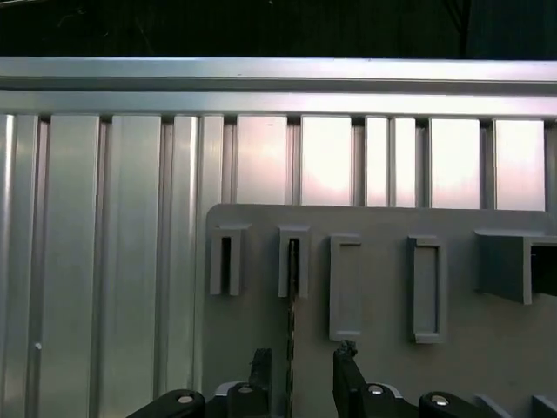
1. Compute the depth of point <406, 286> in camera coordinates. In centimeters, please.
20.1 centimeters
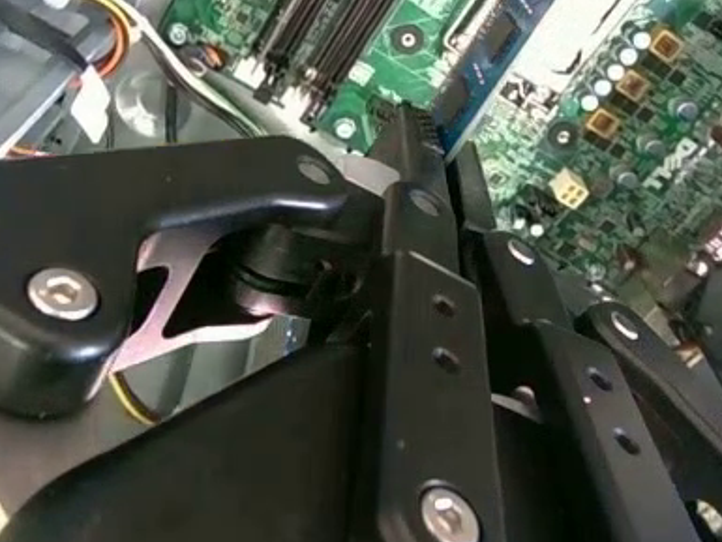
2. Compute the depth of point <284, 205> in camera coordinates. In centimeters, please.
10.8 centimeters
